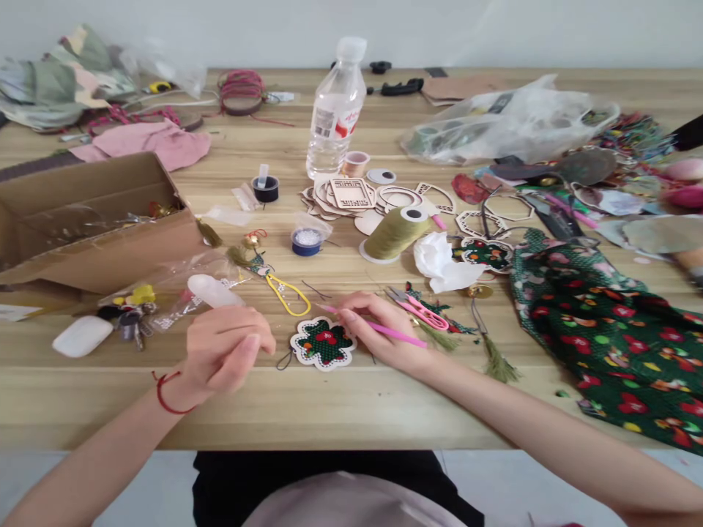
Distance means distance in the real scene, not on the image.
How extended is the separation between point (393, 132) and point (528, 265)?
0.46m

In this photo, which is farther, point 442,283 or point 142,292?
point 442,283

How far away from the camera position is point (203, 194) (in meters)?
0.37

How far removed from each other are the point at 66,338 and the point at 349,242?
416mm

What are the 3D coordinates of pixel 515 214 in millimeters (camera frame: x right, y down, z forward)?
(275, -114, 500)

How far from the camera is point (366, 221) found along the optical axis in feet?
1.33

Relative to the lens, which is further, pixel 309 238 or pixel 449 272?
pixel 449 272

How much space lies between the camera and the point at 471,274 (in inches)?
14.70

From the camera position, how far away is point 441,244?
36.8 cm

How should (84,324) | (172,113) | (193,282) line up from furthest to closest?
1. (172,113)
2. (84,324)
3. (193,282)

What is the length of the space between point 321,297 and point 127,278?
9.39 inches

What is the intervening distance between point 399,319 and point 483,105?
0.60 m

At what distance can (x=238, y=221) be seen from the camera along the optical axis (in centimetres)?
35.5

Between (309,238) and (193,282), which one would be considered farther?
(309,238)

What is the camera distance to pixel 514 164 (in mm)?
564

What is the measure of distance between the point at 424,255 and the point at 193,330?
12.97 inches

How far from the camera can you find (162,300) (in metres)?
0.25

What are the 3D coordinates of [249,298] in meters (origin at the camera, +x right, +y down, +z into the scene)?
(-0.141, 0.066, 0.295)

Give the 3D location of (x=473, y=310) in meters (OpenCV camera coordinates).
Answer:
(0.157, 0.084, 0.367)

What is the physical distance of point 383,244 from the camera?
0.33m

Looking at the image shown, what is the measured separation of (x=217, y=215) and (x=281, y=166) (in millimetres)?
204

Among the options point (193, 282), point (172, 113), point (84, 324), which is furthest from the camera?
point (172, 113)

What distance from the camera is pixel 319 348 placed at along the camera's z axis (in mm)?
283
